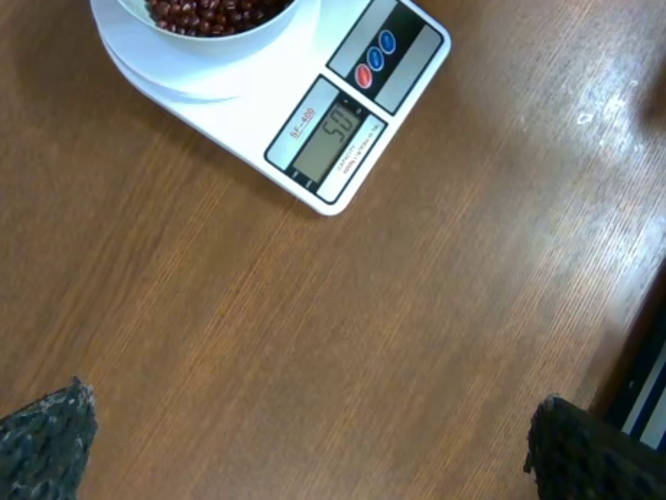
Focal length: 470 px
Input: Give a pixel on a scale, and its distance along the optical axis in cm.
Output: <361, 93>, 31.1 centimetres
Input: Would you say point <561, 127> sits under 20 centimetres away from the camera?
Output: Nope.
